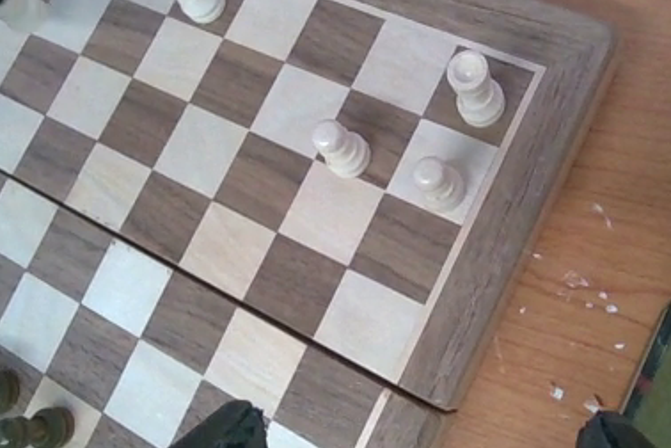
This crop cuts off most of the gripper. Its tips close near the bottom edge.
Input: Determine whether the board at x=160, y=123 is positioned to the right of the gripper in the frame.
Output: No
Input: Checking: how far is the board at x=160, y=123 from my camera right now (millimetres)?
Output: About 276 millimeters
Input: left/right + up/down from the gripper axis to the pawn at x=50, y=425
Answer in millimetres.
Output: 135 millimeters to the left / 114 millimeters down
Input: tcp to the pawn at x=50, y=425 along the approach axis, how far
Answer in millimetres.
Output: About 110 millimeters
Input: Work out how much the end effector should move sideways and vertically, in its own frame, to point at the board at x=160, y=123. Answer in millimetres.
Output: 107 millimeters to the left / 28 millimeters down
